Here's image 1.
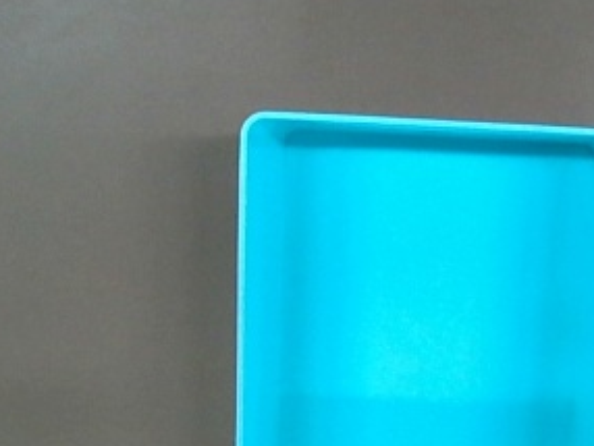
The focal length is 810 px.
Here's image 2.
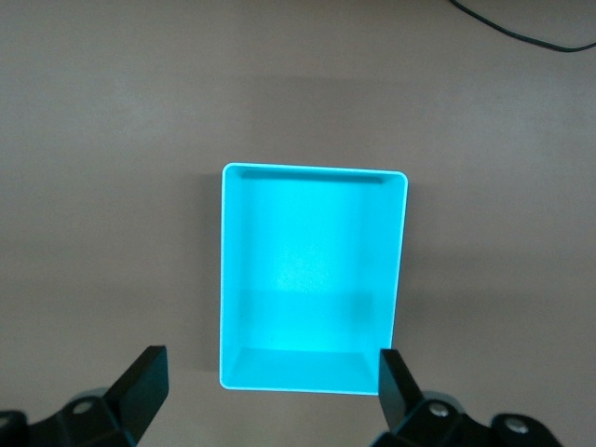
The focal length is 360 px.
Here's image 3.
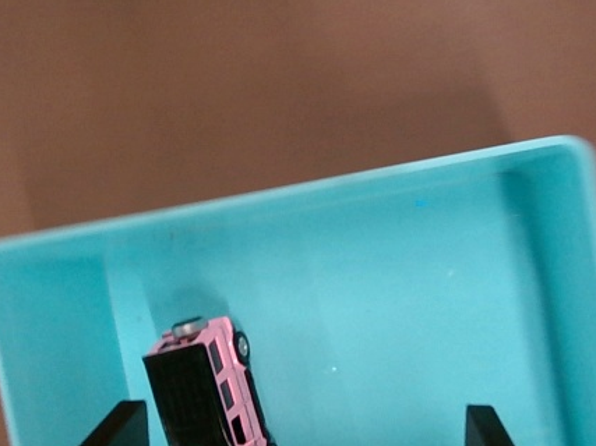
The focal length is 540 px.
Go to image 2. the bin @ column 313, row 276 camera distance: 54.8 centimetres
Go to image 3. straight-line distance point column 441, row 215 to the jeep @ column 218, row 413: 17.2 centimetres
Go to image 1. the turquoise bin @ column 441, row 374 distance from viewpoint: 53.9 centimetres
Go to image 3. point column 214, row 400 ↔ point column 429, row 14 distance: 25.7 centimetres
